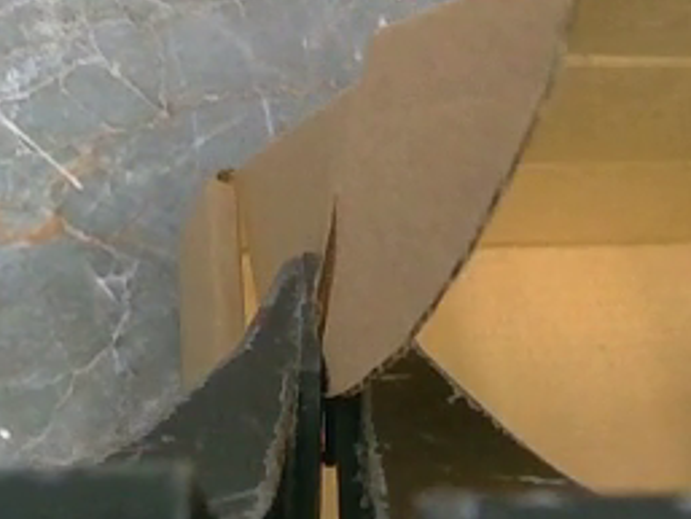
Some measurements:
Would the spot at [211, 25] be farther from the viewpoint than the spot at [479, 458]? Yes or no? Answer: Yes.
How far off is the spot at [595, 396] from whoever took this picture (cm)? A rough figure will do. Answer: 26 cm.
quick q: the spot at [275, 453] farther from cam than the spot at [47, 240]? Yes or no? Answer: No.
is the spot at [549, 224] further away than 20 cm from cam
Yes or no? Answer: Yes.
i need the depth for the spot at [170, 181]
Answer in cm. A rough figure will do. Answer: 25 cm.
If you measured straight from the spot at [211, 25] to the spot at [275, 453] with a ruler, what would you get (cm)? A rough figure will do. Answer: 20 cm.
